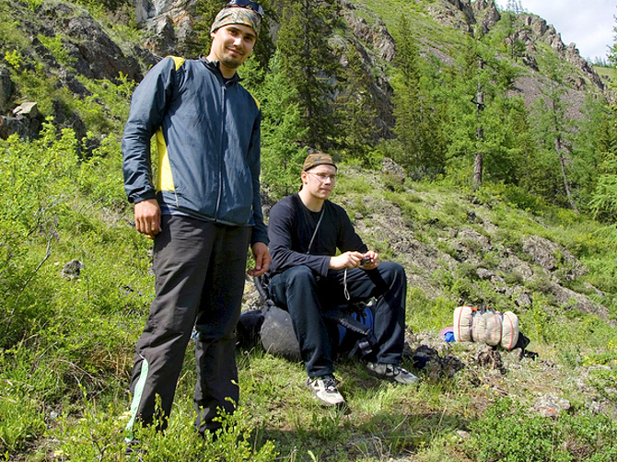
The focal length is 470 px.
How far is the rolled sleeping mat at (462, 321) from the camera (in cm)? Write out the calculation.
Edge pixels: (464, 306), (461, 341)
Physical size: about 34.9 cm
Apparent size = sqrt((464 - 461)^2 + (341 - 306)^2) = 35 px
Depth = focal length * physical size / apparent size = 470 * 34.9 / 35 = 468.7 cm
